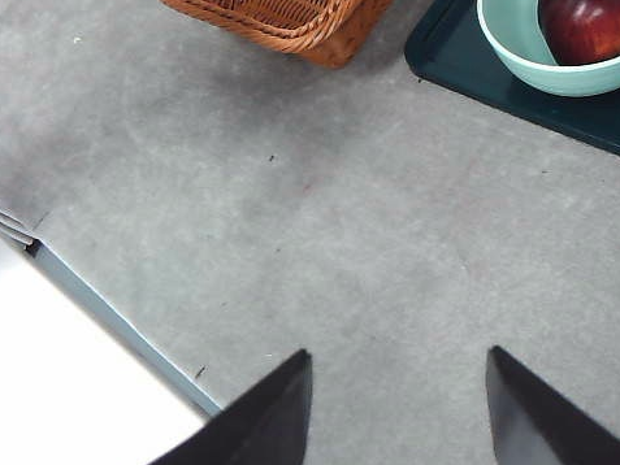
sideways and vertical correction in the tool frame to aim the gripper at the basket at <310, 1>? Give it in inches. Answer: It's 2.8 inches to the left and 2.8 inches up.
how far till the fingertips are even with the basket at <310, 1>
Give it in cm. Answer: Around 40.9 centimetres forward.
